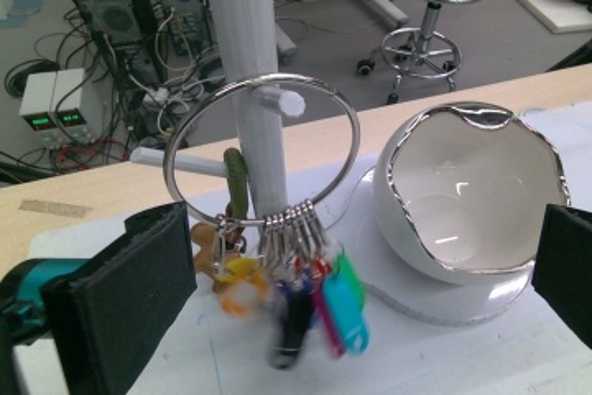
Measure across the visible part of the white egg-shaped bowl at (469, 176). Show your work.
True span: about 12.4 cm
Opposite edges: (420, 271), (512, 115)
Apparent span = sqrt((512 - 420)^2 + (271 - 115)^2) = 181 px
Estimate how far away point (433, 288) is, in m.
0.280
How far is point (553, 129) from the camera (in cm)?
41.4
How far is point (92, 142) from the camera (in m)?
1.183
